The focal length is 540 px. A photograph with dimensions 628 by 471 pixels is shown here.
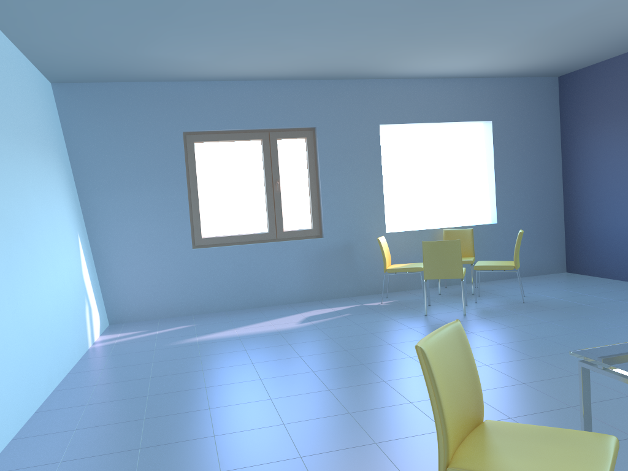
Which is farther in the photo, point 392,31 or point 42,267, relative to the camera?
point 392,31

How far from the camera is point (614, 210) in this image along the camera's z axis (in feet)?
20.3

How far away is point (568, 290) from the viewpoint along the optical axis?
19.1 feet

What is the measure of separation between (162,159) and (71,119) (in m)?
0.96

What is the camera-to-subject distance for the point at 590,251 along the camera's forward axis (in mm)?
6608

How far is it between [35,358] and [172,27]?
251cm

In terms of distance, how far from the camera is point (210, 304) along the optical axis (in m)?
5.93

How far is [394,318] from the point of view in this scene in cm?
505

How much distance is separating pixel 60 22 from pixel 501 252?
5.36 meters

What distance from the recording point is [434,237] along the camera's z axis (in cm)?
656

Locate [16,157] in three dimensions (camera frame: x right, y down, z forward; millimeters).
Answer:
(-1940, -507, 3551)

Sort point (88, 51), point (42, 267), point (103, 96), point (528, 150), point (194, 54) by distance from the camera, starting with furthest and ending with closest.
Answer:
point (528, 150), point (103, 96), point (194, 54), point (88, 51), point (42, 267)

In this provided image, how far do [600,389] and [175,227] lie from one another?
4259 mm

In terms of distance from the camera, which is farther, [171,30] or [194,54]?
[194,54]

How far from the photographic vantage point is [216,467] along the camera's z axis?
7.77 feet

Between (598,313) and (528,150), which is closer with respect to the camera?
(598,313)

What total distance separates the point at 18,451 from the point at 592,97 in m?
6.56

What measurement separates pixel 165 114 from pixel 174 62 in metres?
0.84

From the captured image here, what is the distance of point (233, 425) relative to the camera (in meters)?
2.81

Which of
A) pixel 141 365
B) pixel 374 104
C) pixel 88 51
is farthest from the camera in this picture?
pixel 374 104

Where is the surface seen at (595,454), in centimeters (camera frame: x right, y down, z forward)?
(77, 60, 149)

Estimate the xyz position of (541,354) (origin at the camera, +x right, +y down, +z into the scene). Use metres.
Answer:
(1.53, 0.80, 3.66)

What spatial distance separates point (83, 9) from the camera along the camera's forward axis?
360 cm
